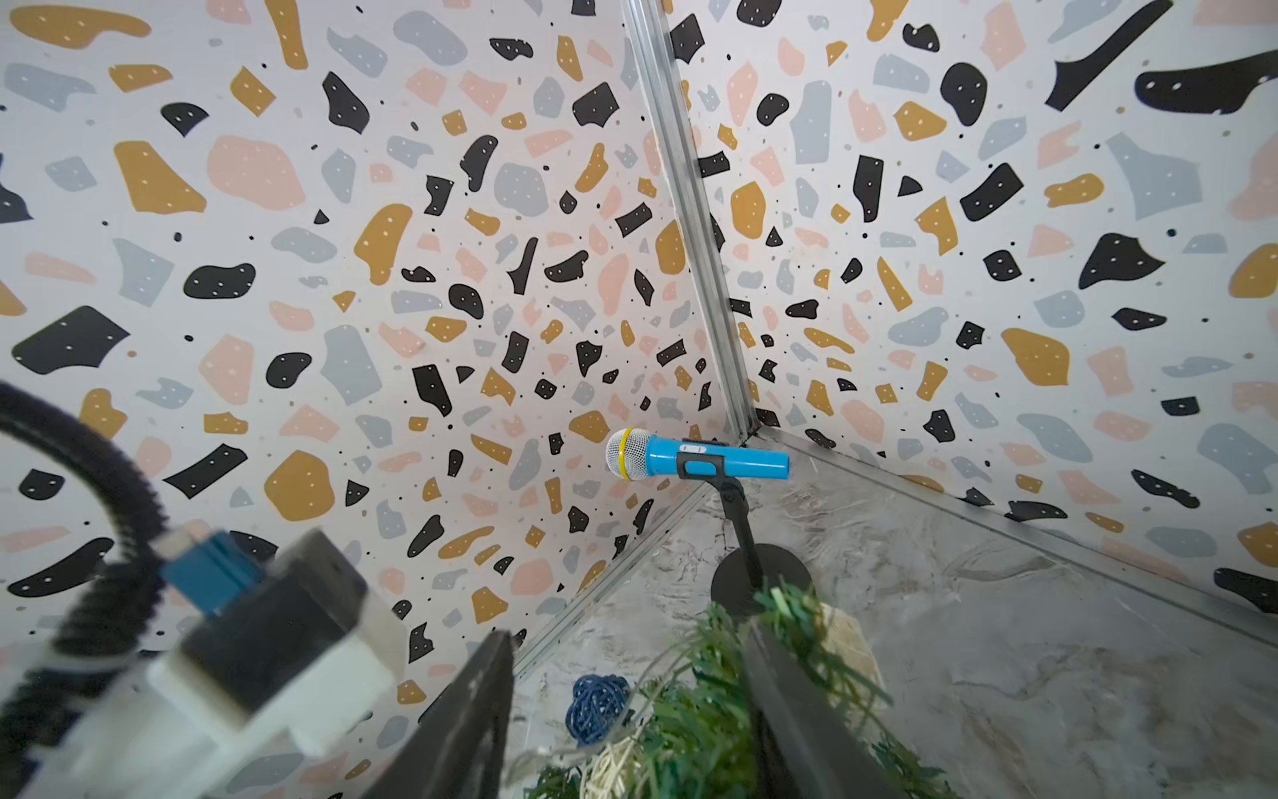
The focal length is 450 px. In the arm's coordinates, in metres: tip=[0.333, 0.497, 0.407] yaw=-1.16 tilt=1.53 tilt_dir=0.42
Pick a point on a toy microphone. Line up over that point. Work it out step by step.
Toy microphone: at (700, 462)
Going straight down, the gripper lands: below the picture
Gap right in the picture ~ 0.007 m
Gap up in the picture ~ 0.276 m
Picture right, in the arm's axes = (cos(yaw), sin(yaw)) = (cos(-1.16), sin(-1.16)) = (0.399, -0.917)
Picture up, in the arm's axes = (-sin(yaw), cos(yaw)) = (0.917, 0.399)
Move = gap right * picture right + gap up * picture up = 0.007 * (0.399, -0.917) + 0.276 * (0.917, 0.399) = (0.256, 0.104) m
New position = tip + move = (0.333, 0.497) + (0.256, 0.104) = (0.589, 0.601) m
Distance to move = sqrt(0.256**2 + 0.104**2) = 0.276 m
Lined up before moving (within 0.02 m)? 0.276 >= 0.02, so no
